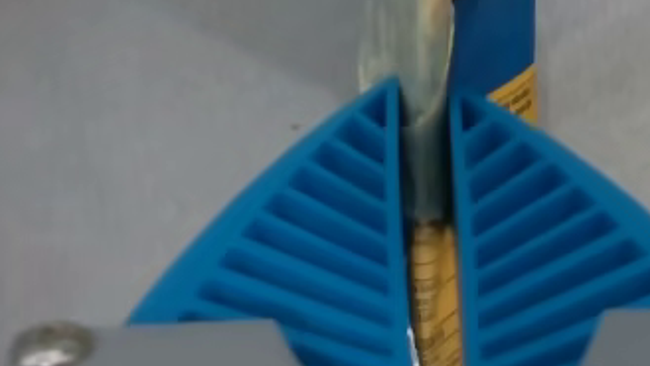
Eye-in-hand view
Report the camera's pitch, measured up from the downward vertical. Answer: 27°.
